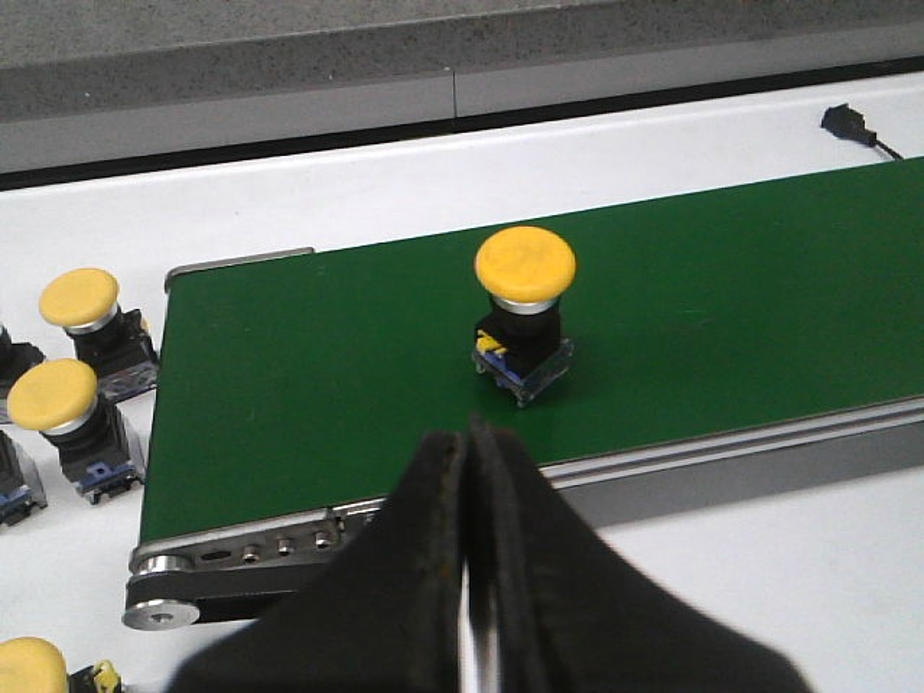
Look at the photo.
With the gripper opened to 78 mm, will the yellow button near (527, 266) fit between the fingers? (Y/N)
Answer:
Y
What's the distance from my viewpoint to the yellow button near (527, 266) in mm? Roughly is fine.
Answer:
263 mm
